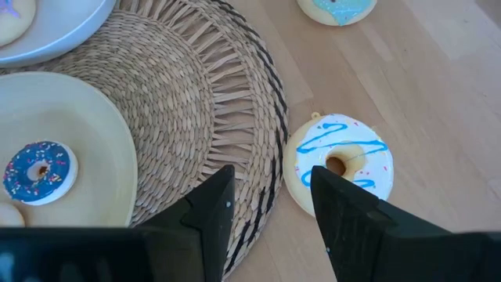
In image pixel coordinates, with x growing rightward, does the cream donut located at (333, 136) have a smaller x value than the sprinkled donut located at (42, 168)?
no

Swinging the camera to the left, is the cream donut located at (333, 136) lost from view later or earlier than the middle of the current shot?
earlier

